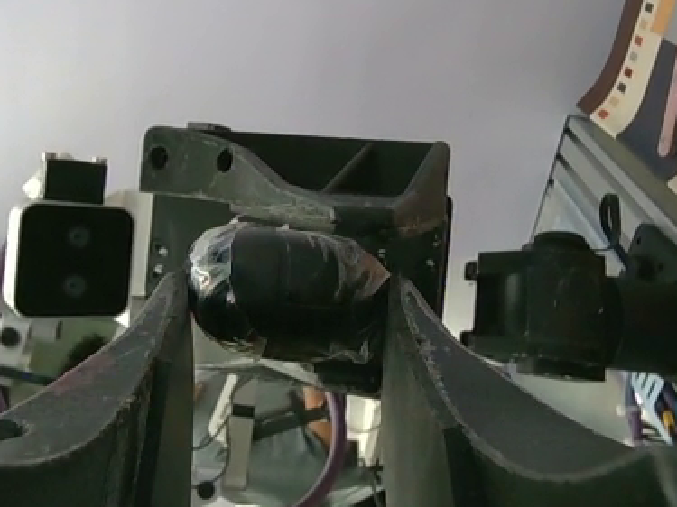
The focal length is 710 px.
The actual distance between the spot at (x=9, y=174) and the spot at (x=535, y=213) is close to 0.568m.
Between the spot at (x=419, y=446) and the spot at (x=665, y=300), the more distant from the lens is the spot at (x=665, y=300).
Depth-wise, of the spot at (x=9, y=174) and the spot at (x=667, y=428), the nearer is the spot at (x=667, y=428).
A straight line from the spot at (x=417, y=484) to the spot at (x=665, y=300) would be 0.421m long.
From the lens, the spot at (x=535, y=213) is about 0.774m away.
